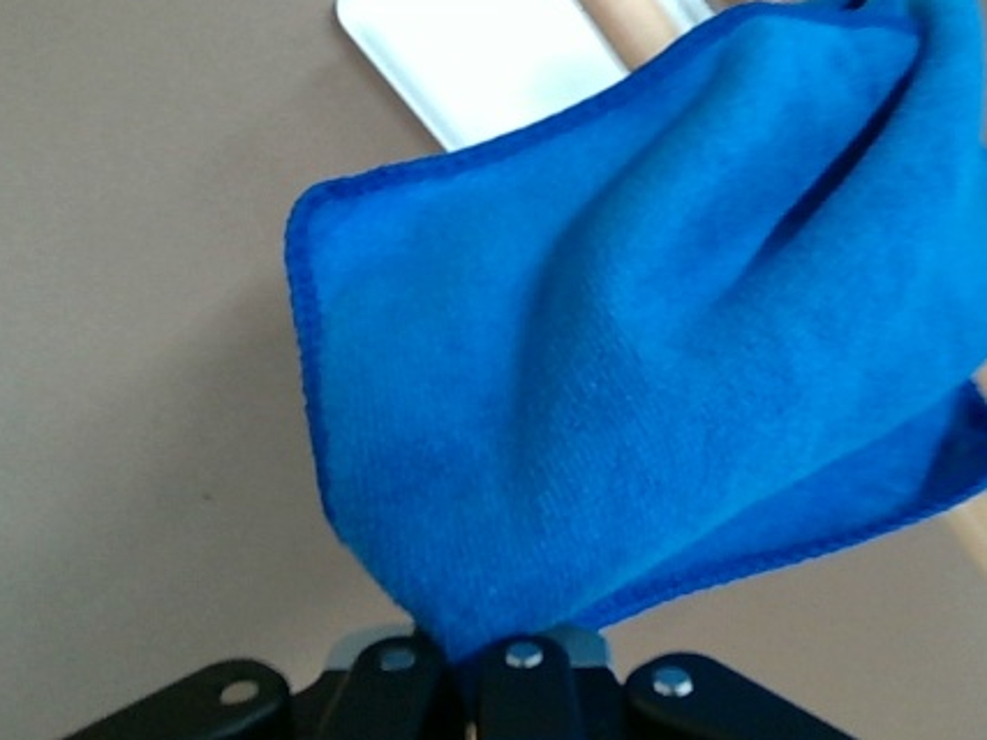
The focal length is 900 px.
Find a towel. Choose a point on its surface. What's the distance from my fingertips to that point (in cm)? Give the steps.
Where the fingertips would meet: at (484, 587), depth: about 16.4 cm
Towel: at (643, 348), depth: about 13.8 cm
Forward = object depth - fingertip depth = 13.8 - 16.4 = -2.6 cm
Right of the fingertips: about 2.6 cm
Down from the fingertips: about -4.7 cm
Distance = sqrt(forward^2 + right^2 + down^2) = sqrt((-2.6)^2 + 2.6^2 + (-4.7)^2) = 6.0 cm
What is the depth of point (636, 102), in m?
0.167
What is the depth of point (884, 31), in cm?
16.7
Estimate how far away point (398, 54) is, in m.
0.302
